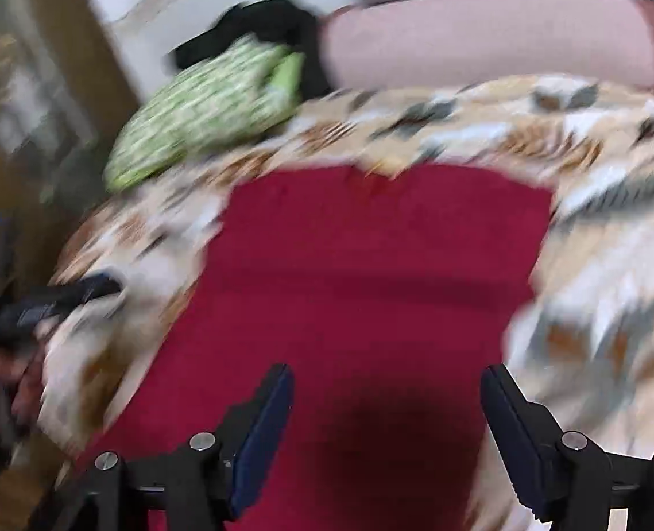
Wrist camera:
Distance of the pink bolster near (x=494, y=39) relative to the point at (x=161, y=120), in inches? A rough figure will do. 26
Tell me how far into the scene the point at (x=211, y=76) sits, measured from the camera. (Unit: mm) 632
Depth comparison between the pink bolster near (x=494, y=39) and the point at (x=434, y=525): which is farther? pink bolster near (x=494, y=39)
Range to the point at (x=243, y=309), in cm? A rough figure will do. 36
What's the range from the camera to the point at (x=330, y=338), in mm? 298
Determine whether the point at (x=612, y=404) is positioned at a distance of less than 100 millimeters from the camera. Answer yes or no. No.
